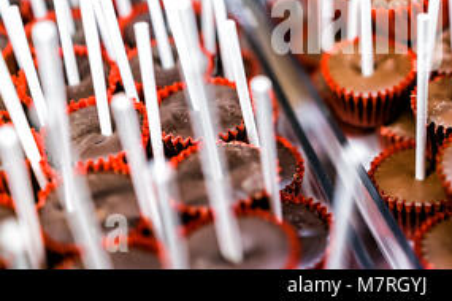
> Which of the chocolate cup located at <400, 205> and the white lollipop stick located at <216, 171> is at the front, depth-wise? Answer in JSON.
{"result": "white lollipop stick"}
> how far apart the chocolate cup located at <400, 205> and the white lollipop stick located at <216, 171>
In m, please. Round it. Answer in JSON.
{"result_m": 0.10}
